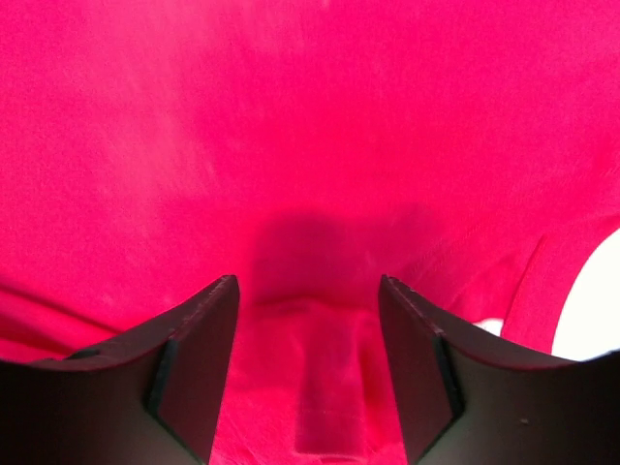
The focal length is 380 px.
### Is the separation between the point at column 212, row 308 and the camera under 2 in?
no

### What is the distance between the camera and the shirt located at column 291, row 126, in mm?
Looks like 159 mm.

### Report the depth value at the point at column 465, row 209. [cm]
The point at column 465, row 209 sits about 17.1 cm away.

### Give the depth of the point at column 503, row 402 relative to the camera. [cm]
Approximately 5.2 cm.

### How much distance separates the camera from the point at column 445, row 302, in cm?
Depth: 17.7 cm.

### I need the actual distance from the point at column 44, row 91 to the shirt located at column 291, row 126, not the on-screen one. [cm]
I'd say 9.8 cm.

